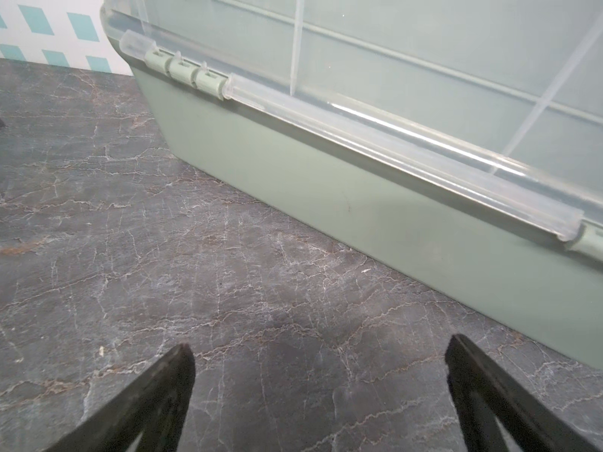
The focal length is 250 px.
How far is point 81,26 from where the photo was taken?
375 millimetres

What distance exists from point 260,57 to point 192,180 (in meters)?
0.15

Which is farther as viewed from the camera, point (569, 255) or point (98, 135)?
point (98, 135)

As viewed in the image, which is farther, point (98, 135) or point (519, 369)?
point (98, 135)

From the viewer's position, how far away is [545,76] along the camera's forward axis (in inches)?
3.72

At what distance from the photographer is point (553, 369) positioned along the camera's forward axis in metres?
0.18

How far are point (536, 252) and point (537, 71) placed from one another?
82 mm

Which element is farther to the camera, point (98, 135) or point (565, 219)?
point (98, 135)

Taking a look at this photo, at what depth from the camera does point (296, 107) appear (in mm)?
136

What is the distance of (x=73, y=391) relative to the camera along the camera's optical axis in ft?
0.49

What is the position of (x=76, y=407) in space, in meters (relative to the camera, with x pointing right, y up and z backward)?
(-0.121, -0.092, -0.147)

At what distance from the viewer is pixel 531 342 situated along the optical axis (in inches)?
7.32

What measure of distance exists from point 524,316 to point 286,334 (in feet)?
0.54

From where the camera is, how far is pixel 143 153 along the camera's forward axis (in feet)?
0.91

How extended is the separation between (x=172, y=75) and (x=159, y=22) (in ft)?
0.14

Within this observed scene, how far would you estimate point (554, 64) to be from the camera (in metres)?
0.09

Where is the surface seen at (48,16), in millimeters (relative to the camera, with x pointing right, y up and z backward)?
(-356, 275, -369)

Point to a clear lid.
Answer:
(412,98)
